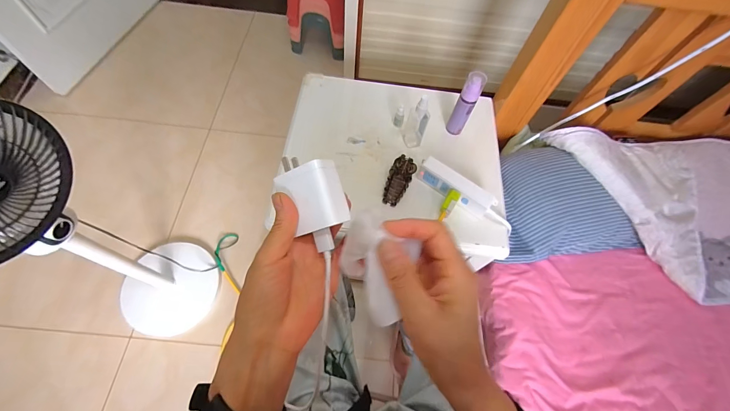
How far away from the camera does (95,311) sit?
3.048ft

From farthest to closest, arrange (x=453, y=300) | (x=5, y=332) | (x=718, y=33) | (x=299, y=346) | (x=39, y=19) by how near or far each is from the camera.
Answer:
(x=39, y=19) > (x=5, y=332) > (x=718, y=33) > (x=299, y=346) > (x=453, y=300)

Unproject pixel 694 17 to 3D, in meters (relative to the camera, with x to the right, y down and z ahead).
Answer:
(0.588, -0.335, 0.564)

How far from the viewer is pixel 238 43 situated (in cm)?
141.4

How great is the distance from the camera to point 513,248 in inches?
27.27

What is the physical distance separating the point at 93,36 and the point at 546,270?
1722 mm

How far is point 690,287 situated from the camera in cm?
71.0

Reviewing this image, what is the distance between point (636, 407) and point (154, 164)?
4.866 feet

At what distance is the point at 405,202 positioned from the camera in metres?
0.636

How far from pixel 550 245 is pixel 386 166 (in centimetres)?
39.1

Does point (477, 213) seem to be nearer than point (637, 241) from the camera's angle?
Yes

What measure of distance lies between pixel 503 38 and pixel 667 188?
62.3cm

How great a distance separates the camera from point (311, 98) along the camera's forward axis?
73.0 centimetres

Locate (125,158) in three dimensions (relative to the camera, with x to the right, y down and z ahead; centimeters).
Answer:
(-84.1, -16.6, 110.1)

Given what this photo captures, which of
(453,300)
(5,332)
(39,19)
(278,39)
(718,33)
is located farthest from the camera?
(278,39)

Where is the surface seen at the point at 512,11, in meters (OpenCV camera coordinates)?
(0.436, -0.577, 0.935)

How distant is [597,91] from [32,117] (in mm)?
1008

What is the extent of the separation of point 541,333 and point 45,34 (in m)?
1.732

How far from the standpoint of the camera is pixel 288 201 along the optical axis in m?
0.261

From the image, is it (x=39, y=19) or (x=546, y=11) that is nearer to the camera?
(x=546, y=11)

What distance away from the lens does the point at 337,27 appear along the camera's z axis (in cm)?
132.5

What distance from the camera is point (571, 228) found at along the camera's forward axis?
0.681 m

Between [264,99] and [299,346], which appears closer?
[299,346]
